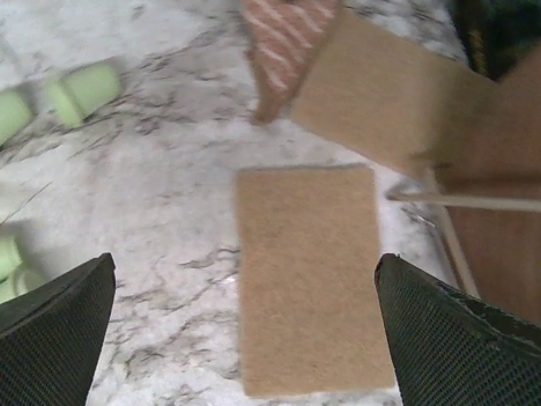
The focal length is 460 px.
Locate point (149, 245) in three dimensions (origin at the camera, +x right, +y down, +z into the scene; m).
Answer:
(-0.083, 0.029, 0.308)

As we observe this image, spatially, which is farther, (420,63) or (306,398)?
(420,63)

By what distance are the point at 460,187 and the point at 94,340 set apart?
9.84 inches

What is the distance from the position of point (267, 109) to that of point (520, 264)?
19.3 centimetres

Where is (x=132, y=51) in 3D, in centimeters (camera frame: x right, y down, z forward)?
(-10.3, -11.3, 33.6)

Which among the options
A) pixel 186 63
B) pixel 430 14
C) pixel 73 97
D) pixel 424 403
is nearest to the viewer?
pixel 424 403

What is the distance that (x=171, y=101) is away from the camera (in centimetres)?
33.1

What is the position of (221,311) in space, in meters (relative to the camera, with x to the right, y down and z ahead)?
(-0.033, 0.074, 0.306)

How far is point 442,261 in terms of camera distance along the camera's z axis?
0.33m

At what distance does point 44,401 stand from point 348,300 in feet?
0.79

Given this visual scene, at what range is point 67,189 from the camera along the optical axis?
12.17 inches

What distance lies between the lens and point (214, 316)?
304 mm

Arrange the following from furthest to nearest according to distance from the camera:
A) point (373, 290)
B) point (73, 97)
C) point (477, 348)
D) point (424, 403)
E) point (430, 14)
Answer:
point (430, 14)
point (373, 290)
point (73, 97)
point (424, 403)
point (477, 348)

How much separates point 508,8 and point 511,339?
15.58 inches

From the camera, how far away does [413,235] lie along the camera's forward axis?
0.33m

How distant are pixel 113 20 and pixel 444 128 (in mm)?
261

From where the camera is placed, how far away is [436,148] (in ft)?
1.11

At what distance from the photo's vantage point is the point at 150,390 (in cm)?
28.9

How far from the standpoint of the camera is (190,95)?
0.33 metres

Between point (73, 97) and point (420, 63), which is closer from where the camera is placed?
point (73, 97)

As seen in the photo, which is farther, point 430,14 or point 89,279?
point 430,14

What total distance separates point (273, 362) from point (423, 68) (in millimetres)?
243

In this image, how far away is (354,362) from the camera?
302 mm
